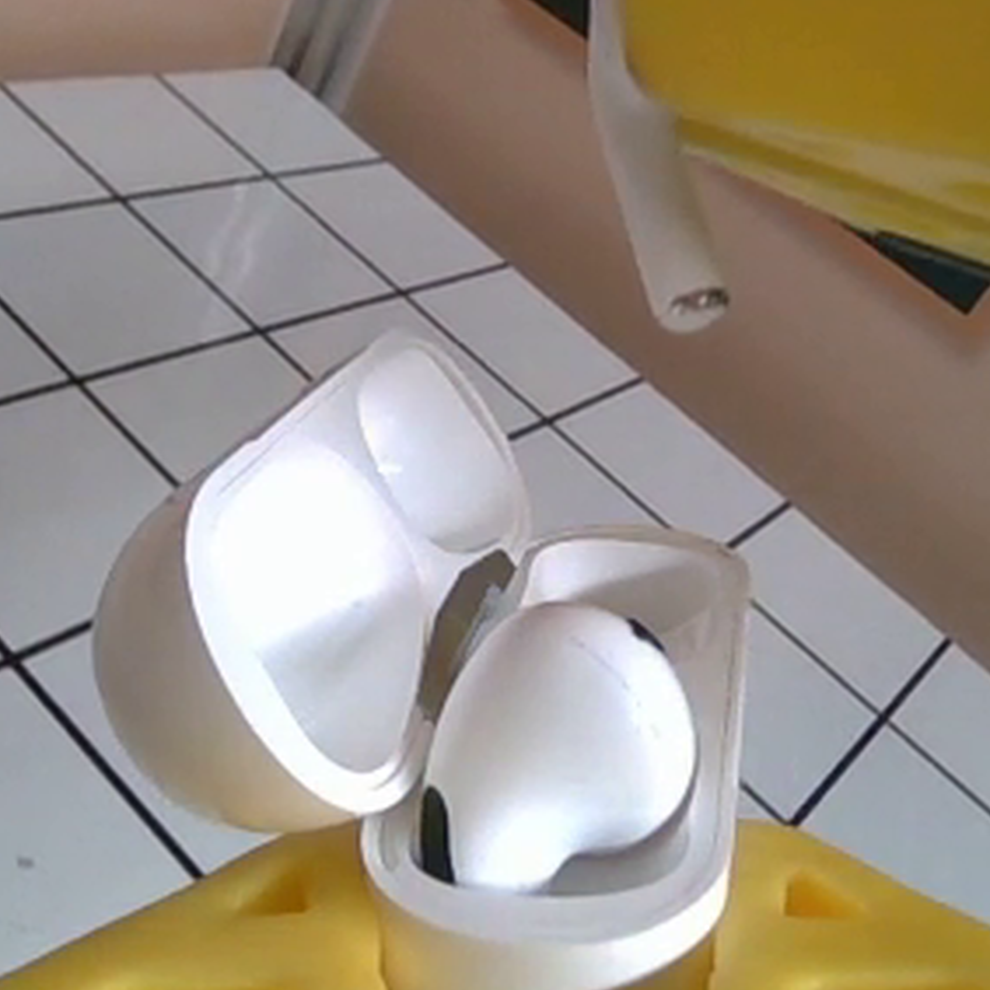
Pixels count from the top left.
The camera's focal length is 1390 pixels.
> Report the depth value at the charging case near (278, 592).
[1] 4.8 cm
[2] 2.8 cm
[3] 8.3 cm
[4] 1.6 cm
[3] 8.3 cm
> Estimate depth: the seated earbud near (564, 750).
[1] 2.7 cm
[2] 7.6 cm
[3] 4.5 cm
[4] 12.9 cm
[2] 7.6 cm
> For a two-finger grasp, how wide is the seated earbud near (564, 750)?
1.5 cm
